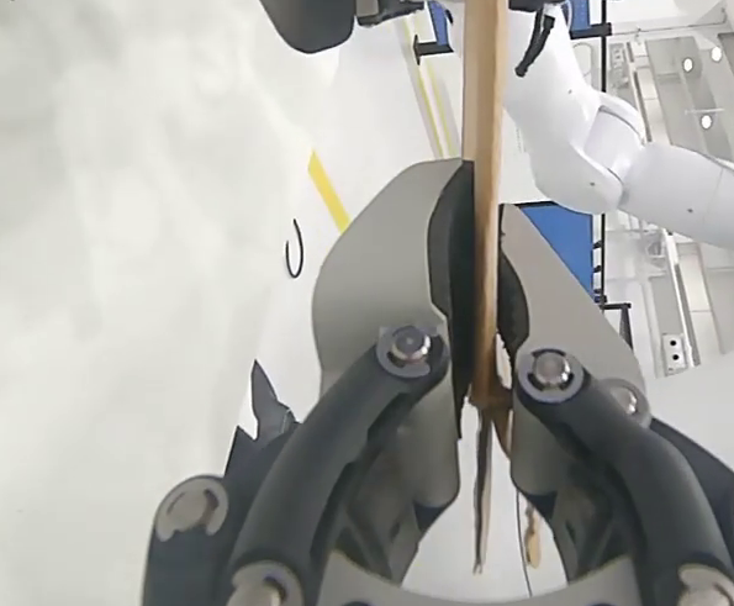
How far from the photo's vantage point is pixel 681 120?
5808 mm

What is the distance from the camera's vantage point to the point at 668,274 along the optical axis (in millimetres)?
5035

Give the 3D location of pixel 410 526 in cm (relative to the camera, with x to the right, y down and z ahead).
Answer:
(0.7, 3.5, 9.8)

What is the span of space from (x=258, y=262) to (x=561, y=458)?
0.44 meters

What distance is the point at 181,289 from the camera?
40.9 centimetres

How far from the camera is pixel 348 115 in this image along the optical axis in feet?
7.88

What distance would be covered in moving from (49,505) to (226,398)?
16.1 centimetres

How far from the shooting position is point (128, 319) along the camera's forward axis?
0.36 m

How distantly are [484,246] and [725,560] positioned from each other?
2.68 inches

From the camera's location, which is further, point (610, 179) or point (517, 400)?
point (610, 179)

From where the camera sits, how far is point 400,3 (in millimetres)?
246

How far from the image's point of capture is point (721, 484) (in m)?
0.07

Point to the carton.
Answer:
(484, 46)

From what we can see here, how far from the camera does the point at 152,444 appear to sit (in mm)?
381

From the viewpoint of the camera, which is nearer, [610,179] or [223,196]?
[223,196]

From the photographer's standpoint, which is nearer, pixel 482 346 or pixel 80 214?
pixel 482 346

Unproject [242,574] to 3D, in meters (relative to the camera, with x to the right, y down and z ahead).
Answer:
(-0.013, 0.028, 0.069)

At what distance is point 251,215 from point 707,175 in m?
0.43
